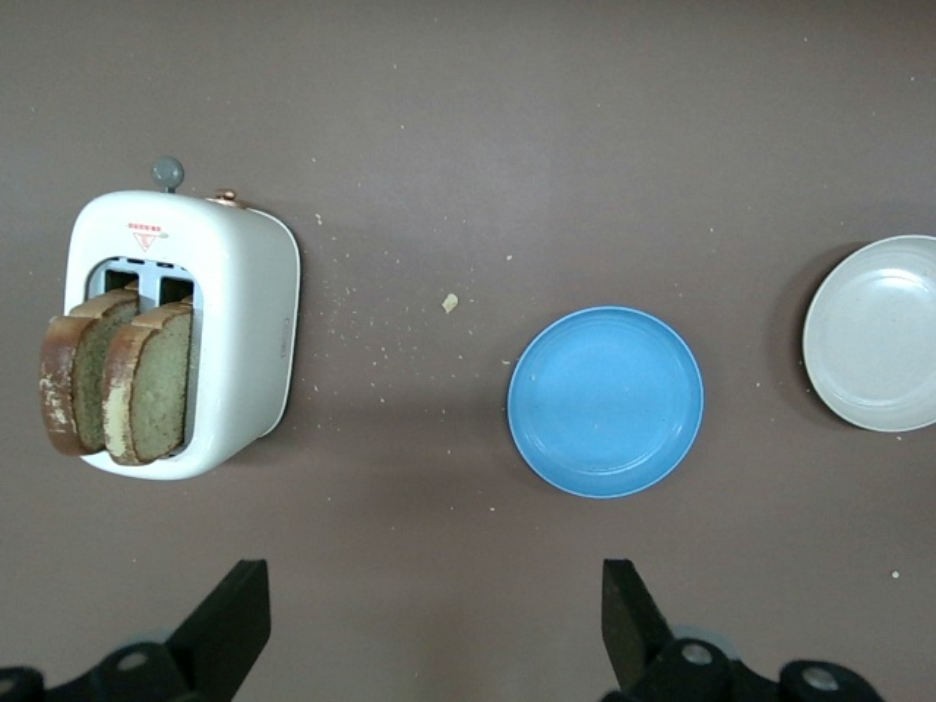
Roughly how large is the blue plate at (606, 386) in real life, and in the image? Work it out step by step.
Real size ≈ 19.8 cm
Edge pixels: (508, 402), (702, 402)
Apparent size = 702 - 508 = 194 px
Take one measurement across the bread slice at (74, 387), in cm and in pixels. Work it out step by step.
Real size ≈ 10.7 cm
Edge pixels: (58, 451), (98, 296)
Apparent size = √((98 - 58)² + (451 - 296)²) = 160 px
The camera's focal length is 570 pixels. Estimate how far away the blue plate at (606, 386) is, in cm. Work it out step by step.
Depth = focal length × real size / apparent size = 570 × 19.8 / 194 = 58.2 cm
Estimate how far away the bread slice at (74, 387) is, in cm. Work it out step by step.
Depth = focal length × real size / apparent size = 570 × 10.7 / 160 = 38.1 cm
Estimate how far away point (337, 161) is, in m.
0.561
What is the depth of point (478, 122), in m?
0.556
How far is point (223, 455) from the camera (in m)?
0.461
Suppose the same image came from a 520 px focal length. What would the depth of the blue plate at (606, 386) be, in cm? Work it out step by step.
Depth = focal length × real size / apparent size = 520 × 19.8 / 194 = 53.1 cm
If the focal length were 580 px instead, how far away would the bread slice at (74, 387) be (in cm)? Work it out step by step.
Depth = focal length × real size / apparent size = 580 × 10.7 / 160 = 38.8 cm
